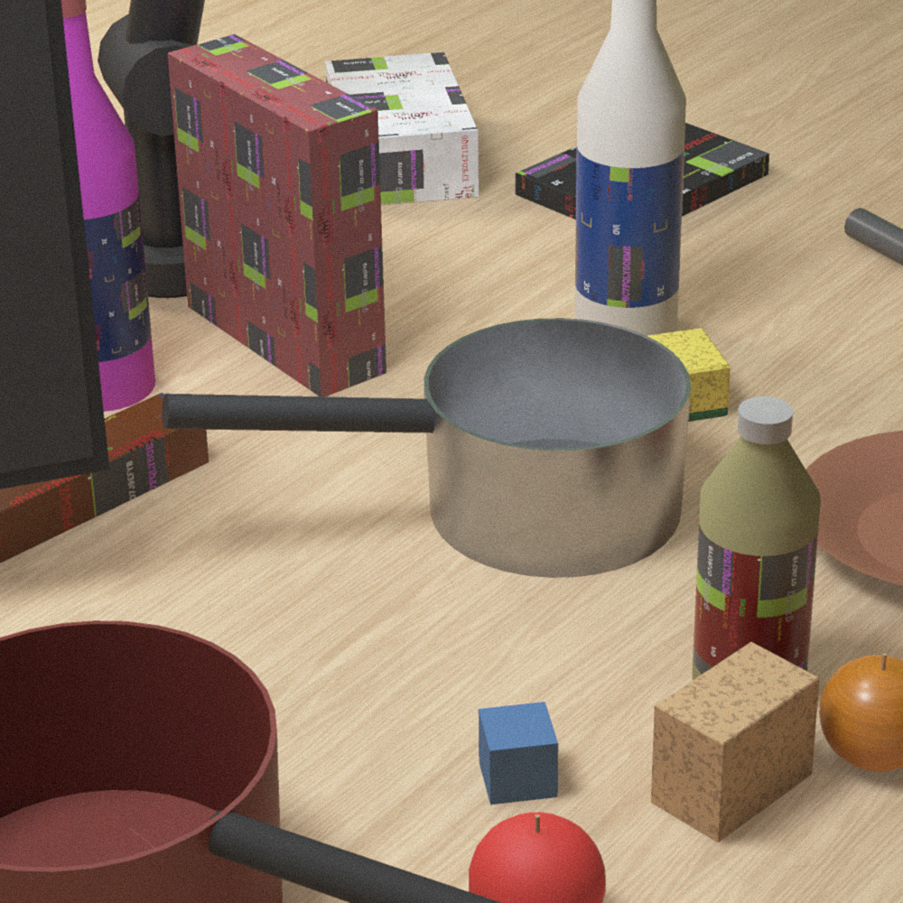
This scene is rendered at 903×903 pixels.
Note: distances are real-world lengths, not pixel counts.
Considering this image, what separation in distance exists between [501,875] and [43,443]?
0.419 metres

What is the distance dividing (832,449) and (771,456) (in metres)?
0.279

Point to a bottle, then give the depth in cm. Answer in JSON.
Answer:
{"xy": [757, 544], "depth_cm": 133.9}

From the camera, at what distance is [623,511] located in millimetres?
1505

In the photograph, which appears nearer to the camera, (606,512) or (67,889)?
(67,889)

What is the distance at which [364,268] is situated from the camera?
1.689 m

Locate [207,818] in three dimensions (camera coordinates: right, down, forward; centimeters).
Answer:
(-13.3, 20.0, 132.1)

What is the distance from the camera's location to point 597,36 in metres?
2.290

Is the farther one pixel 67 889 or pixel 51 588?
pixel 51 588

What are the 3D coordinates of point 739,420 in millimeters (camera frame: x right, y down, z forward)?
(158, -17, 1333)

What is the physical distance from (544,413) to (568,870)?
50.2cm

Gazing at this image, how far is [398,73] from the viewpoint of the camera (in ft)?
6.766

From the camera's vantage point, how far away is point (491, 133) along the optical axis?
2.103 meters

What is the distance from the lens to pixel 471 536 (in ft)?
5.018

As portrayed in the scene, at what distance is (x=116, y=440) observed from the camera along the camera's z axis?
5.246 ft

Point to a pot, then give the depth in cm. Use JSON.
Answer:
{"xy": [528, 406], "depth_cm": 164.2}

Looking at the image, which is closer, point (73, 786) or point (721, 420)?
point (73, 786)

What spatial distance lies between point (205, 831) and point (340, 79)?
1.034 meters

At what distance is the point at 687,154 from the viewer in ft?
6.593
